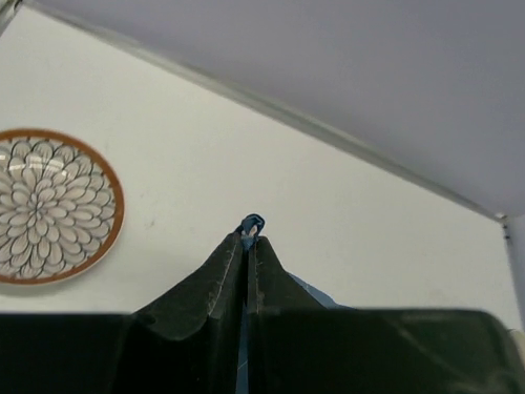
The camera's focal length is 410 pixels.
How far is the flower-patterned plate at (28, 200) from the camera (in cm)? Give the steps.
Actual size ≈ 19.5 cm
Edges: (27, 129), (27, 284)
Size in the image = 284 - 129 = 155 px
Distance = focal length × actual size / size in the image = 410 × 19.5 / 155 = 51.6 cm
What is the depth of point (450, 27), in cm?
60.5
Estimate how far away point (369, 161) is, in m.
0.852
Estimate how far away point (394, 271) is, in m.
0.756
